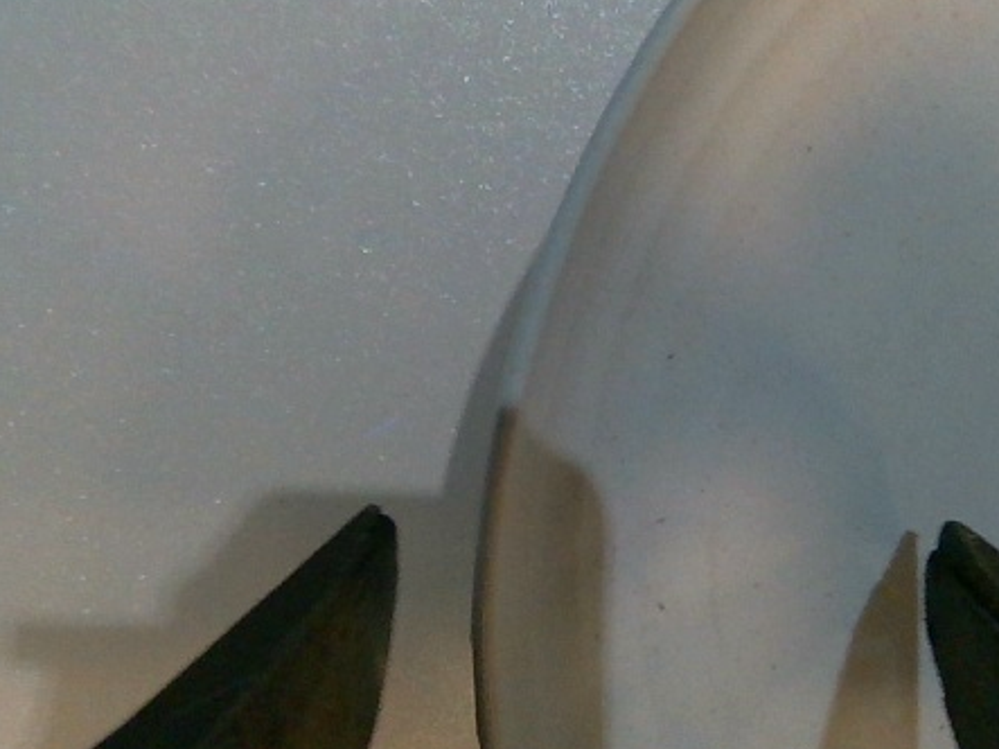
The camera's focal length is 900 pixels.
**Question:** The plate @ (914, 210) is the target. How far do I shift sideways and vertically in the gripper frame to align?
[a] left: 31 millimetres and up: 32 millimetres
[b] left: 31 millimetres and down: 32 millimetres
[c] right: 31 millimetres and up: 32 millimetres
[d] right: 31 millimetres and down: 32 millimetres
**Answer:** [c] right: 31 millimetres and up: 32 millimetres

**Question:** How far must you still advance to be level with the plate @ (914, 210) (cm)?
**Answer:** 2.1 centimetres

